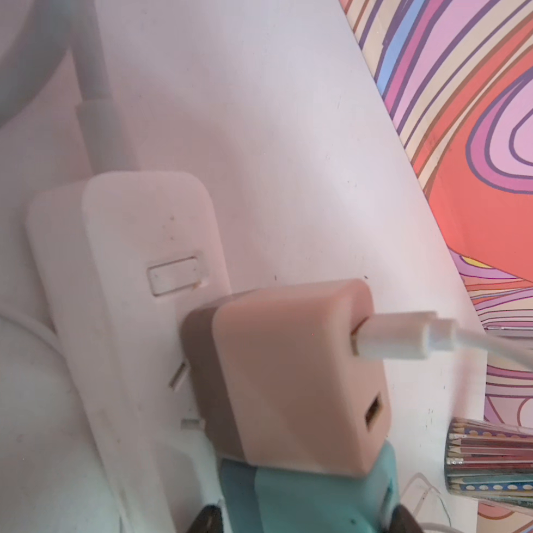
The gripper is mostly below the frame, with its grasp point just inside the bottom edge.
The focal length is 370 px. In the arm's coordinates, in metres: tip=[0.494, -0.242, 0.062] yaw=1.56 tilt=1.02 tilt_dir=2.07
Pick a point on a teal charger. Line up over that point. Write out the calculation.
Teal charger: pixel (305, 519)
Where the gripper would land: (298, 526)
Gap right in the picture ≈ 0.002 m
Gap up in the picture ≈ 0.001 m
Picture right, in the arm's axes = (cos(yaw), sin(yaw)) = (cos(1.56), sin(1.56)) = (0.011, 1.000)
Picture up, in the arm's axes = (-sin(yaw), cos(yaw)) = (-1.000, 0.011)
Move = gap right * picture right + gap up * picture up = 0.002 * (0.011, 1.000) + 0.001 * (-1.000, 0.011) = (-0.001, 0.002) m
Target = tip + move = (0.494, -0.242) + (-0.001, 0.002) = (0.493, -0.240) m
Length of the move = sqrt((-0.001)^2 + 0.002^2) = 0.002 m
Lined up already (within 0.02 m)? 0.002 < 0.02, so yes
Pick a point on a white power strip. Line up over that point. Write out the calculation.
White power strip: pixel (123, 235)
Where the gripper would land: (298, 526)
Gap right in the picture ≈ -0.030 m
Gap up in the picture ≈ 0.070 m
Picture right, in the arm's axes = (cos(yaw), sin(yaw)) = (cos(1.56), sin(1.56)) = (0.011, 1.000)
Picture up, in the arm's axes = (-sin(yaw), cos(yaw)) = (-1.000, 0.011)
Move = gap right * picture right + gap up * picture up = -0.030 * (0.011, 1.000) + 0.070 * (-1.000, 0.011) = (-0.070, -0.029) m
Target = tip + move = (0.494, -0.242) + (-0.070, -0.029) = (0.424, -0.271) m
Length of the move = sqrt((-0.070)^2 + (-0.029)^2) = 0.076 m
Lined up already (within 0.02 m)? 0.076 >= 0.02, so no
